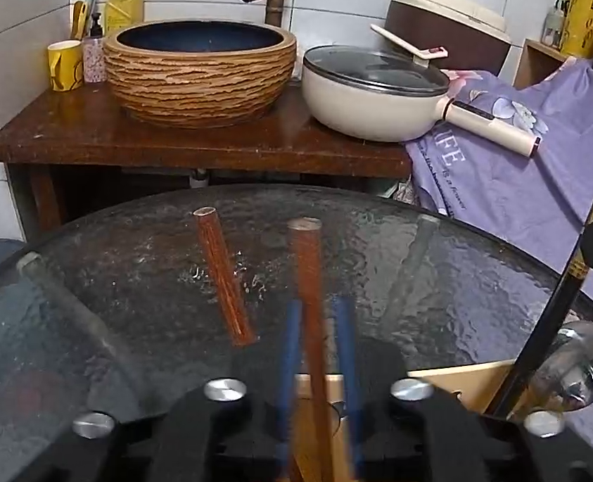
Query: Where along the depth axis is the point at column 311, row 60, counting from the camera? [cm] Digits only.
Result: 71.8
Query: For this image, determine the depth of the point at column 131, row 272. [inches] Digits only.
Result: 17.4
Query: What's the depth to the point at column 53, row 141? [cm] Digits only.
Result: 66.1
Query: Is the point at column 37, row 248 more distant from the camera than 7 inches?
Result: yes
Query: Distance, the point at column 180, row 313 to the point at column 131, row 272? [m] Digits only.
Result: 0.081
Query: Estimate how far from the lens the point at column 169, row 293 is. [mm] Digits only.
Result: 426
